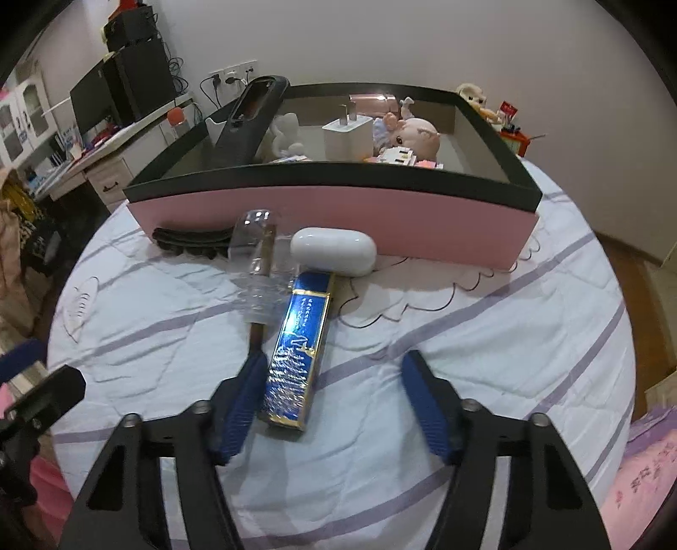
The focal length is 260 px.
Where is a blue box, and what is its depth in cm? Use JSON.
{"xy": [295, 363], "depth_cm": 10.8}
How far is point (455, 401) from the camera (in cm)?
7.8
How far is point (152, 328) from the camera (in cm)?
13.4
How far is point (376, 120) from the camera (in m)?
0.196
